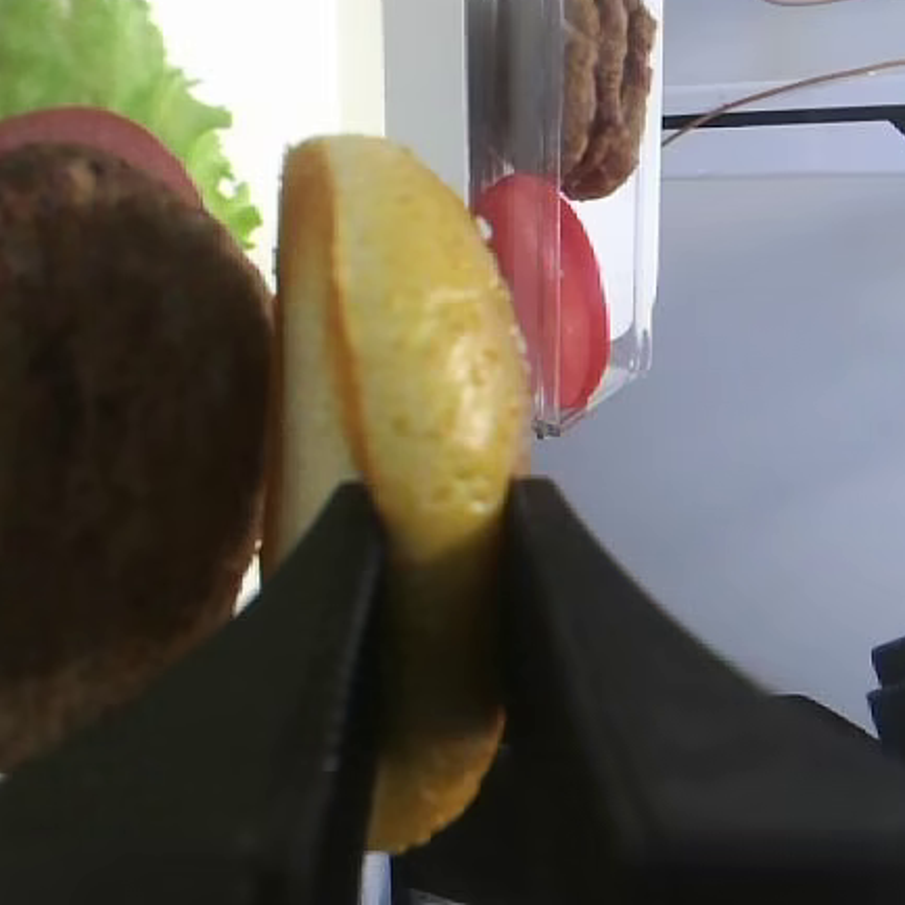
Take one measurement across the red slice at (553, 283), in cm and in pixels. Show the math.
Real span ≈ 7.6 cm
Edges: (514, 174), (593, 392)
Span in the image = √((593 - 514)² + (392 - 174)²) = 232 px
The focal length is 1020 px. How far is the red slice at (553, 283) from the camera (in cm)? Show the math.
Depth = focal length × real span / span in the image = 1020 × 7.6 / 232 = 33.4 cm
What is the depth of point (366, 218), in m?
0.117
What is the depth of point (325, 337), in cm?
11.3
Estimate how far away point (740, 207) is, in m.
1.400
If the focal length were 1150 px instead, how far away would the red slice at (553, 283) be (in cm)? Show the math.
Depth = focal length × real span / span in the image = 1150 × 7.6 / 232 = 37.7 cm
